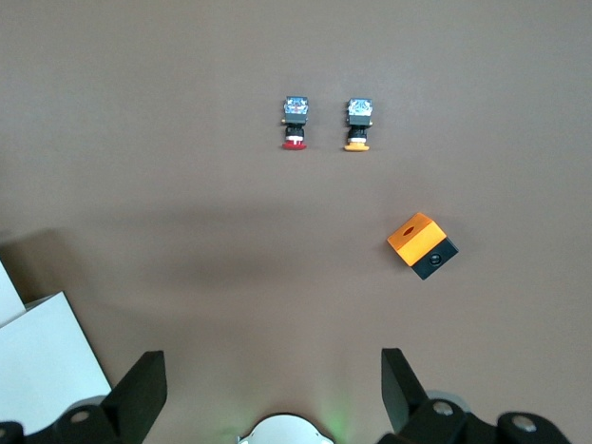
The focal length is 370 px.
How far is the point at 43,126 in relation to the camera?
0.60m

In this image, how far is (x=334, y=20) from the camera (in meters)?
0.56

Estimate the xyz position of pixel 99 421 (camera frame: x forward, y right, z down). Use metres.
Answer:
(0.102, -0.055, 0.056)

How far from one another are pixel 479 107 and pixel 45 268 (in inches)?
31.15

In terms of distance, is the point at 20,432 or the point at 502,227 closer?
the point at 20,432

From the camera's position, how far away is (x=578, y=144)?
1.921 feet

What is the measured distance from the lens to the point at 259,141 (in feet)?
1.96

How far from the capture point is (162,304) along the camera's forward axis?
0.67 metres

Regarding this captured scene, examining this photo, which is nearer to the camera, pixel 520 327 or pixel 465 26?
pixel 465 26

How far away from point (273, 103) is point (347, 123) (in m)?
0.12

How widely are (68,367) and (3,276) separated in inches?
7.17

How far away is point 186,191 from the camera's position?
2.036ft

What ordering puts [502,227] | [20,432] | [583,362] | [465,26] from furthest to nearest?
1. [583,362]
2. [502,227]
3. [465,26]
4. [20,432]

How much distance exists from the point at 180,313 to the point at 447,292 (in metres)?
0.48

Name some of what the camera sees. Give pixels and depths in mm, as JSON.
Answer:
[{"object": "yellow-capped button", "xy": [357, 124], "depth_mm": 566}, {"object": "red-capped button", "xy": [296, 122], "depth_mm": 565}]

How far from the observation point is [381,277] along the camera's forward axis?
64.4 centimetres

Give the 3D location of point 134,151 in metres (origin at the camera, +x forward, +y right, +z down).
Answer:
(0.608, -0.268, -0.117)

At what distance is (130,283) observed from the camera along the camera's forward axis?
2.162 ft
